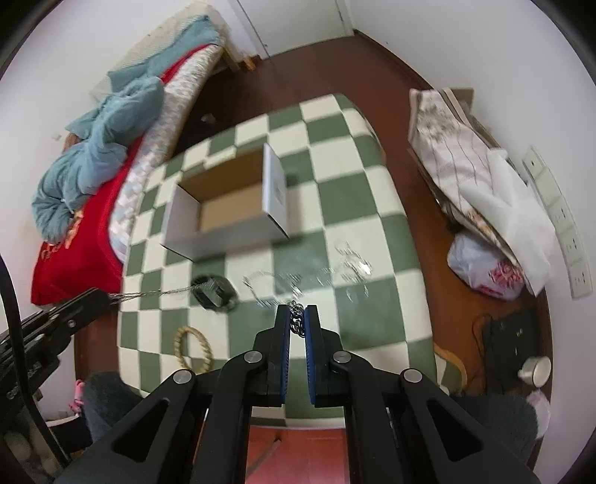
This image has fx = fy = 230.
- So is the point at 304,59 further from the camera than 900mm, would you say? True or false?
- true
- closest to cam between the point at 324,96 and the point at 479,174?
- the point at 479,174
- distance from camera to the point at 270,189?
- 270mm
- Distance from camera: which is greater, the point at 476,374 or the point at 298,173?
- the point at 476,374
